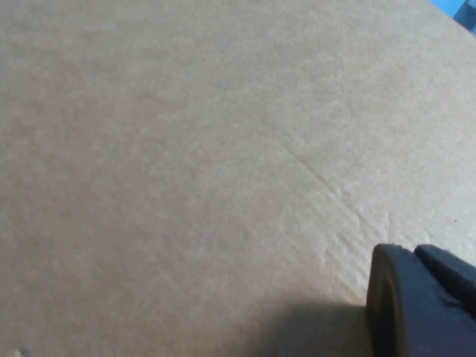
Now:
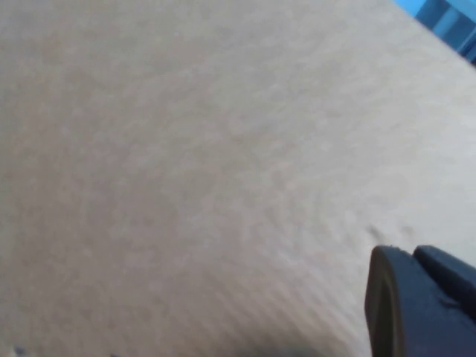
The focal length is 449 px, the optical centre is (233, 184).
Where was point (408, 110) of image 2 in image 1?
[470, 126]
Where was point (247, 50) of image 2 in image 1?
[304, 66]
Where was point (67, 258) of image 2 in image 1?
[143, 282]
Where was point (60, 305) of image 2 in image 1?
[139, 332]
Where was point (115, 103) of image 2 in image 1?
[180, 122]
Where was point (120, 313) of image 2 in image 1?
[199, 341]
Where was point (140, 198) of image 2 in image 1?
[211, 219]
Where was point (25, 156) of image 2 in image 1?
[98, 177]
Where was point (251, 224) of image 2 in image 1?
[322, 247]
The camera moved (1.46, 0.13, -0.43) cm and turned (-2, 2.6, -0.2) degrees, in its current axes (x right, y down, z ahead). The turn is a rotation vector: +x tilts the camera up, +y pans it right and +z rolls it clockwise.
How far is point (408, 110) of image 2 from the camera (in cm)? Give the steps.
Match in image 1: (470, 126)
Lens distortion: small
Corrected for the turn = (470, 126) rotated by (2, -2.6, 0.2) degrees = (446, 112)
Disparity in x = 446 − 408 = 38 px
Pixels from centre = 446 − 233 = 213 px
Depth = (focal length × move right − pixels from centre × move ahead) ÷ disparity = (449 × 1.46 − 213 × (-0.43)) ÷ 38 = (655.54 − (-91.59)) ÷ 38 = 747.13 ÷ 38 = 19.7 cm
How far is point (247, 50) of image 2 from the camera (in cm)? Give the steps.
Match in image 1: (304, 66)
Lens distortion: small
Corrected for the turn = (304, 66) rotated by (2, -2.6, 0.2) degrees = (284, 50)
Disparity in x = 284 − 247 = 37 px
Pixels from centre = 284 − 233 = 51 px
Depth = (focal length × move right − pixels from centre × move ahead) ÷ disparity = (449 × 1.46 − 51 × (-0.43)) ÷ 37 = (655.54 − (-21.93)) ÷ 37 = 677.47 ÷ 37 = 18.3 cm
